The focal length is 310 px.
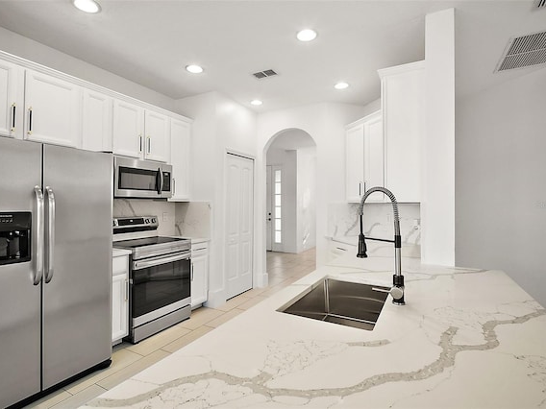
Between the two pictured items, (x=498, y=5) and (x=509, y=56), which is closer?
(x=498, y=5)

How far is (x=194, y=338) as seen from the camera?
2.92 meters

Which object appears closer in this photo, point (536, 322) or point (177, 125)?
point (536, 322)

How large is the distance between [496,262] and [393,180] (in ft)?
6.20

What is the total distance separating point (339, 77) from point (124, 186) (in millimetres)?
2554

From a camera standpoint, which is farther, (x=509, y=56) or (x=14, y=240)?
(x=509, y=56)

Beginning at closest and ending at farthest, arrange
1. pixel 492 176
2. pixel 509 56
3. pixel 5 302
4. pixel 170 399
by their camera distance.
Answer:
pixel 170 399, pixel 5 302, pixel 509 56, pixel 492 176

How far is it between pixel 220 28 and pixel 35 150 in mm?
1616

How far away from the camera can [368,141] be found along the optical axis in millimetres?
3666

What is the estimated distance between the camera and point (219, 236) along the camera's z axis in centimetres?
387

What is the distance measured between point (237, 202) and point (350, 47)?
7.79ft

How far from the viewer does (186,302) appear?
133 inches

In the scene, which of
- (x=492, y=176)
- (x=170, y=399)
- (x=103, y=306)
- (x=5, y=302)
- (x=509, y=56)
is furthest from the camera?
(x=492, y=176)

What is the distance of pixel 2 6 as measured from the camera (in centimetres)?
210

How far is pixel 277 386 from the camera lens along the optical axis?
0.71m

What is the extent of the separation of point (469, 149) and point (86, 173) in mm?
4036

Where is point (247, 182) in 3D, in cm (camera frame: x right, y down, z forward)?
(-38, -32, 449)

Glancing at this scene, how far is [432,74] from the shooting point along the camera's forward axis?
2180 millimetres

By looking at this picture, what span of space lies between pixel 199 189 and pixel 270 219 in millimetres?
4671

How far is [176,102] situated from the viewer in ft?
13.4

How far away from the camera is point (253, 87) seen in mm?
3688

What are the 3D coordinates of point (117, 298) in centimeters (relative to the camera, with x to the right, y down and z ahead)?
(-137, 83, 264)

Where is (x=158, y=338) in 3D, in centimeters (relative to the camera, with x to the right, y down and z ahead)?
(-111, 130, 291)
